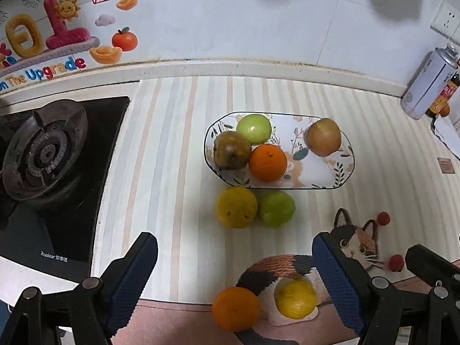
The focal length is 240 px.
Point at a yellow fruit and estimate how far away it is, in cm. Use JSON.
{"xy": [294, 298], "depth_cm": 27.1}
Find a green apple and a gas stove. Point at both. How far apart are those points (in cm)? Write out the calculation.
Green apple: pixel (277, 206), depth ≈ 33.3 cm
Gas stove: pixel (50, 224), depth ≈ 33.6 cm
Gap across the image ≈ 41.4 cm
Depth gap = 33.6 − 33.3 = 0.3 cm
Distance = √(gap across the image² + depth gap²) = √(41.4² + 0.3²) = 41.4 cm
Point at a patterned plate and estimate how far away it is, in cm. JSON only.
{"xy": [309, 170], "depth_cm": 41.1}
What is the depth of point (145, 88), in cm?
50.4
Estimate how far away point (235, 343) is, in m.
0.278
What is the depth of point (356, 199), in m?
0.395
